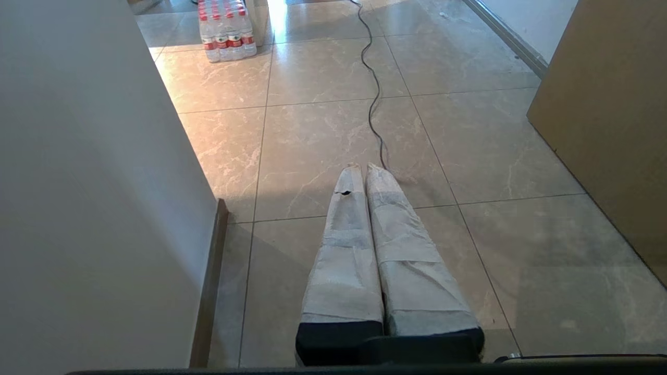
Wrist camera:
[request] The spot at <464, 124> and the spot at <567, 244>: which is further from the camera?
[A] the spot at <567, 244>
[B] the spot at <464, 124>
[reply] [B]
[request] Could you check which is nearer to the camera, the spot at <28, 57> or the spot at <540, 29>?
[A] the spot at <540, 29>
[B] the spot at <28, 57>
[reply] [B]
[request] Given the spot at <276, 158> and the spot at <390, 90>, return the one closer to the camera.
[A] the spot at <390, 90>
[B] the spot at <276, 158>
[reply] [B]
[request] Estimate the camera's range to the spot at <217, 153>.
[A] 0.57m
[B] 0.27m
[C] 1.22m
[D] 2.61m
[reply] [C]
